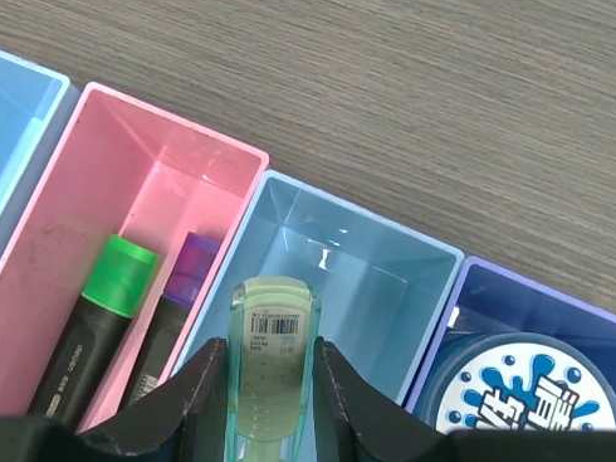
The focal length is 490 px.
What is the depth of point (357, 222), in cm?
17.6
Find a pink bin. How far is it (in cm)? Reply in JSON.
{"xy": [141, 174], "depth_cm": 23.8}
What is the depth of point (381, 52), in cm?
24.9
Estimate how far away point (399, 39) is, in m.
0.249
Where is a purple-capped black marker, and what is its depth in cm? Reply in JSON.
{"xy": [196, 256], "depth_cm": 22.3}
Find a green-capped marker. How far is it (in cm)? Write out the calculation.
Location: (116, 288)
Edge pixels: (68, 321), (118, 345)
Span in pixels = √((118 − 68)² + (345 − 321)²) = 55 px
Actual span ≈ 2.5 cm
Depth = focal length × actual span ÷ span in pixels = 490 × 2.5 ÷ 55 = 22.3 cm
